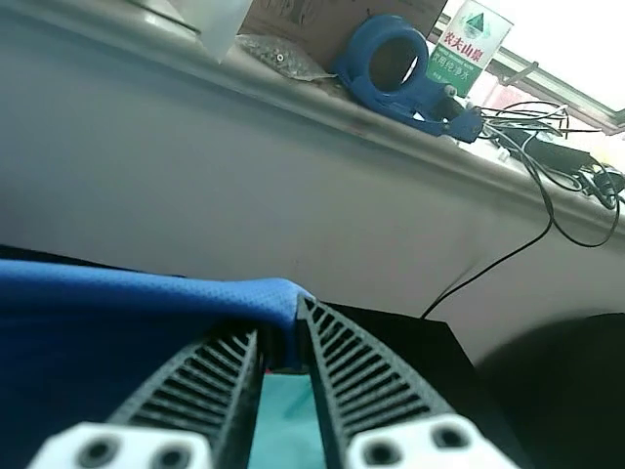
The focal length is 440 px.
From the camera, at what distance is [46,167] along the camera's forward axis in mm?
422

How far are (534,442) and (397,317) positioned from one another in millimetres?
288

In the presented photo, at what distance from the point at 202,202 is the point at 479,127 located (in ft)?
1.009

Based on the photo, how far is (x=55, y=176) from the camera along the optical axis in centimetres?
42.9

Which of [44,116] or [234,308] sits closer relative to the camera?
[234,308]

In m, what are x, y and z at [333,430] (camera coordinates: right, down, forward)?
(0.005, 0.038, 0.083)

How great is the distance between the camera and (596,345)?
0.686m

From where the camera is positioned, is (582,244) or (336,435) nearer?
(336,435)

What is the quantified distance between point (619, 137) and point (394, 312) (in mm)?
993

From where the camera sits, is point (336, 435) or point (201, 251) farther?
point (201, 251)

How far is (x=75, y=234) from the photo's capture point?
1.548ft

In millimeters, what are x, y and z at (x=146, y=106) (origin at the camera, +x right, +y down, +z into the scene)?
(-145, -110, 402)

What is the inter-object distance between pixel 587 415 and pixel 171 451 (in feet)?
2.398

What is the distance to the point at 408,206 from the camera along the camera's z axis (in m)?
0.543

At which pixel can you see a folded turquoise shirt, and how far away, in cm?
(283, 421), 35.8 cm

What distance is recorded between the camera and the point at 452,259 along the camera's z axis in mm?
619

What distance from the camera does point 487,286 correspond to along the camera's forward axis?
672 millimetres

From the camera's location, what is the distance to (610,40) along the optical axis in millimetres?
973
